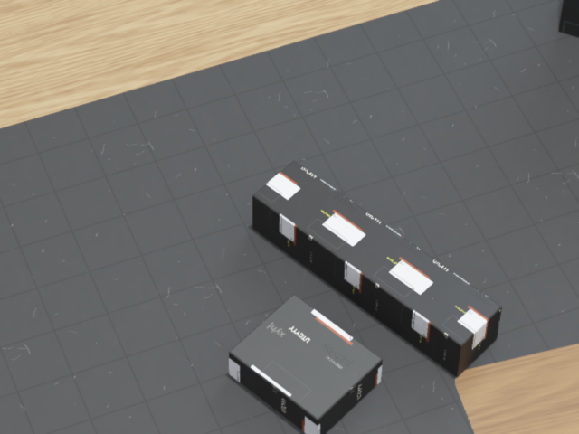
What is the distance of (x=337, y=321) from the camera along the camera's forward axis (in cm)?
156.7

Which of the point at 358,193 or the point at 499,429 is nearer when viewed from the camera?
the point at 499,429

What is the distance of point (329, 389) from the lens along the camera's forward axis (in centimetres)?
149.5

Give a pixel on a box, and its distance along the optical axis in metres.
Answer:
(376,268), 1.545 metres

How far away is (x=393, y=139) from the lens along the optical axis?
1.676 m

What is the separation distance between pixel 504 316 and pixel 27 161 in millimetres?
394

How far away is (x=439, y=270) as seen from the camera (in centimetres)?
154.4

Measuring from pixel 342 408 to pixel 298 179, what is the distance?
191 mm

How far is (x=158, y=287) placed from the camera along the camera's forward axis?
5.199 ft

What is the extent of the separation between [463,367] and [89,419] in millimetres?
274

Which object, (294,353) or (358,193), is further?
(358,193)

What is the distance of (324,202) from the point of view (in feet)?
5.191

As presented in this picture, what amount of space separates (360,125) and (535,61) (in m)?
0.161

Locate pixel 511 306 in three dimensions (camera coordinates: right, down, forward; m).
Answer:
(0.166, 0.067, 1.578)

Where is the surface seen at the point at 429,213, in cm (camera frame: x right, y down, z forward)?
(10.8, -0.2, 163.1)

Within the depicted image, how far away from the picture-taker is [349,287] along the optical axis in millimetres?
1568

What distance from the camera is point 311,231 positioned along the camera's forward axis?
156.5cm
